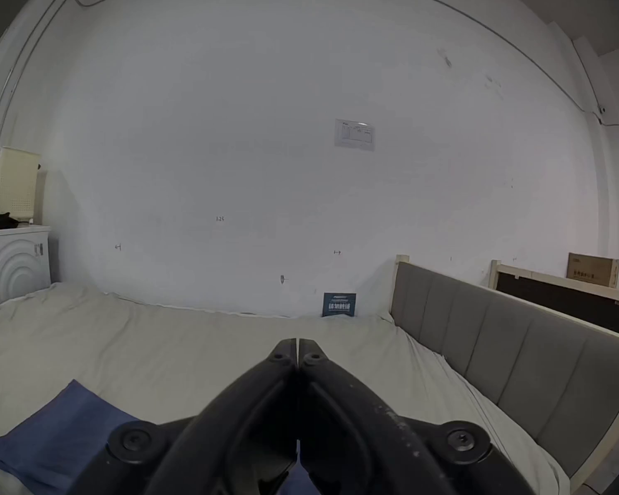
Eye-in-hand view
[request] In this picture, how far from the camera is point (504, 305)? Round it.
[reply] 47cm.
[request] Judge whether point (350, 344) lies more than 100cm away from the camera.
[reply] Nope.
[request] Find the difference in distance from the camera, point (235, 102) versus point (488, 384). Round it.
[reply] 62cm.
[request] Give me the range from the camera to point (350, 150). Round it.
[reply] 117cm.
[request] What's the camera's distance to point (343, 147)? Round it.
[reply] 116cm.
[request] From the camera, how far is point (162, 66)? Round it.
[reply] 96cm.
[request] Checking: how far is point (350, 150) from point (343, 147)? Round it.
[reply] 4cm.
